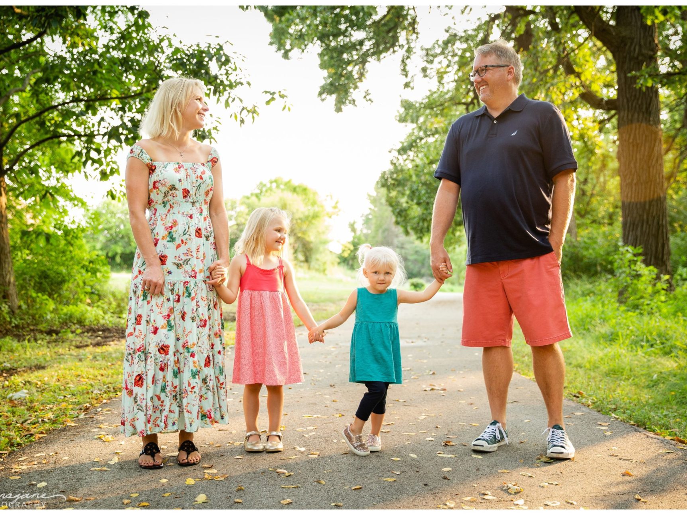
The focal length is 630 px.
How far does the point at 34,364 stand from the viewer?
7.47 metres

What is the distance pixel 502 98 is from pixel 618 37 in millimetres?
8536

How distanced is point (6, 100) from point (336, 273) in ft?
118

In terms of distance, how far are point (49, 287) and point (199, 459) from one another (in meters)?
9.70

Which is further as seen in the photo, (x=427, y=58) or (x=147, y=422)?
(x=427, y=58)

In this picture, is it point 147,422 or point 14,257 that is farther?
point 14,257

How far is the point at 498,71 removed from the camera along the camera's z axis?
12.9 feet

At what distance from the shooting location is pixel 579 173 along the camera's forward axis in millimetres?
20205

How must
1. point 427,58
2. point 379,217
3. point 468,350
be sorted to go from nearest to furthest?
1. point 468,350
2. point 427,58
3. point 379,217

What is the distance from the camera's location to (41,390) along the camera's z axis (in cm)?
588

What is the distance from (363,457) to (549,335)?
1320mm

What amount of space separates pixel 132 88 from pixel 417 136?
10220 millimetres

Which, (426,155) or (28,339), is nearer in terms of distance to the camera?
(28,339)

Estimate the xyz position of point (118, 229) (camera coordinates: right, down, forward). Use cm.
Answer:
(-1806, -222, 5085)

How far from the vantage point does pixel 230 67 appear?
934cm

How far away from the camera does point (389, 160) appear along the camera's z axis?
20857 mm

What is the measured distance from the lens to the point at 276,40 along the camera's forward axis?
16.6 metres

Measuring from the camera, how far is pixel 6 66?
421 inches

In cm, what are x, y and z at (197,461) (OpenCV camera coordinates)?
(-84, 117, 362)

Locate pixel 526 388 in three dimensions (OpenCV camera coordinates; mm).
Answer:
(1688, 1210, 5850)

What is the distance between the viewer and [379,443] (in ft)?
12.8

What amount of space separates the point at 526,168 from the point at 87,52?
8549 millimetres

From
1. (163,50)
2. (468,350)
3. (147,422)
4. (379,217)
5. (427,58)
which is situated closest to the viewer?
(147,422)
